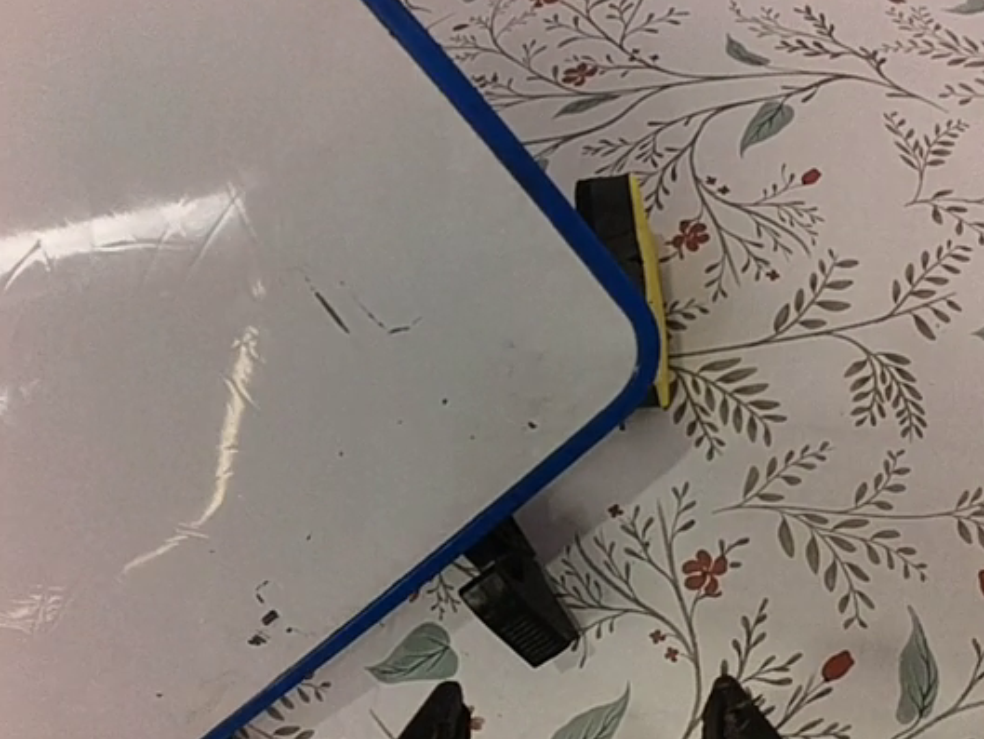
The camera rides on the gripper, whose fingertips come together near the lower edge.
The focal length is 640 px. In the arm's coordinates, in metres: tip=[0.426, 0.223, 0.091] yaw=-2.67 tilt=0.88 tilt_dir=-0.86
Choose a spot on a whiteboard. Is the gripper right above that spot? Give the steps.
Whiteboard: pixel (289, 330)
Where the gripper would land: (664, 676)
Error right in the picture ~ -0.054 m
Error up in the picture ~ 0.068 m
Picture right, in the arm's axes = (cos(yaw), sin(yaw)) = (cos(-2.67), sin(-2.67)) = (-0.891, -0.454)
Picture up, in the arm's axes = (-sin(yaw), cos(yaw)) = (0.454, -0.891)
Move = error right * picture right + error up * picture up = -0.054 * (-0.891, -0.454) + 0.068 * (0.454, -0.891) = (0.079, -0.036) m
Goal = tip + move = (0.426, 0.223) + (0.079, -0.036) = (0.505, 0.187) m
Distance to move = sqrt(0.079**2 + (-0.036)**2) = 0.087 m
Lined up (within 0.02 m)? 0.087 >= 0.02, so no
